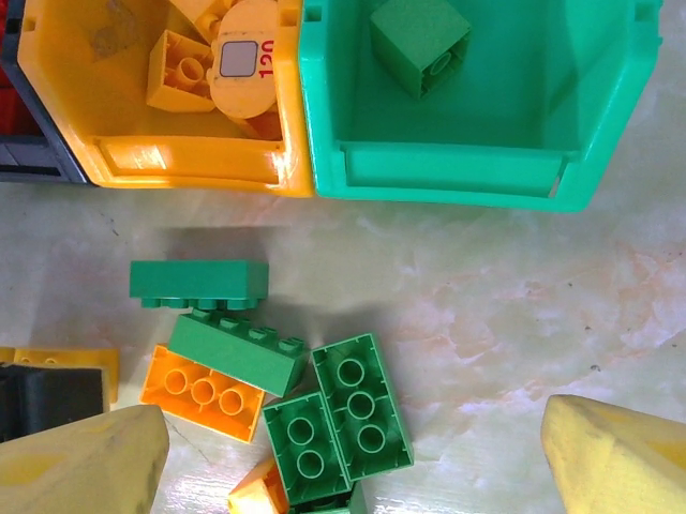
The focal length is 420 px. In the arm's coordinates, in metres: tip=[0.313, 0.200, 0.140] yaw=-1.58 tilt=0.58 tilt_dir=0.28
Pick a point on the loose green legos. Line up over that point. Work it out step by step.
Loose green legos: pixel (364, 402)
Spot straight below the gripper: (398, 355)
Gap right in the picture: about -0.016 m
Gap up in the picture: about -0.020 m
Picture right, in the arm's axes = (cos(yaw), sin(yaw)) = (cos(-1.58), sin(-1.58)) = (-0.009, -1.000)
Picture up, in the arm's axes = (-sin(yaw), cos(yaw)) = (1.000, -0.009)
Move = gap right * picture right + gap up * picture up = -0.016 * (-0.009, -1.000) + (-0.020) * (1.000, -0.009) = (-0.020, 0.016) m
New position = tip + move = (0.313, 0.200) + (-0.020, 0.016) = (0.293, 0.216) m
Length of the move = sqrt((-0.020)^2 + 0.016^2) = 0.026 m
Already lined up (within 0.02 m)? 0.026 >= 0.02, so no
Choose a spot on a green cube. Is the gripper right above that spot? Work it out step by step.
Green cube: pixel (420, 45)
Spot straight below the gripper: (398, 355)
Gap right in the picture: about 0.020 m
Gap up in the picture: about 0.144 m
Picture right, in the arm's axes = (cos(yaw), sin(yaw)) = (cos(-1.58), sin(-1.58)) = (-0.009, -1.000)
Picture up, in the arm's axes = (-sin(yaw), cos(yaw)) = (1.000, -0.009)
Move = gap right * picture right + gap up * picture up = 0.020 * (-0.009, -1.000) + 0.144 * (1.000, -0.009) = (0.144, -0.021) m
New position = tip + move = (0.313, 0.200) + (0.144, -0.021) = (0.457, 0.179) m
Length of the move = sqrt(0.144^2 + (-0.021)^2) = 0.146 m
Lined up (within 0.02 m)? 0.146 >= 0.02, so no
